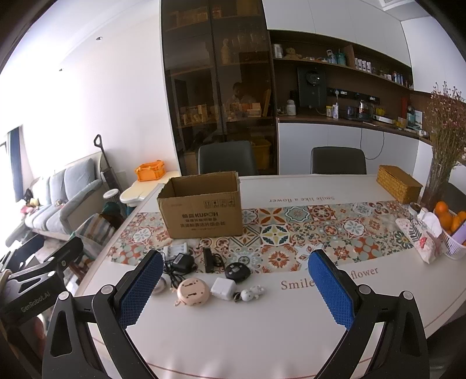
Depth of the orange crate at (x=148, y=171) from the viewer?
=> about 167.2 cm
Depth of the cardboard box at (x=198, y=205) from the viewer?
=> about 47.2 cm
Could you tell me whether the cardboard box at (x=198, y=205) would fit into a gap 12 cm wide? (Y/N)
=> N
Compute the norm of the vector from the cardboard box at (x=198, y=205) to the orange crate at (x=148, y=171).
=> about 147.4 cm
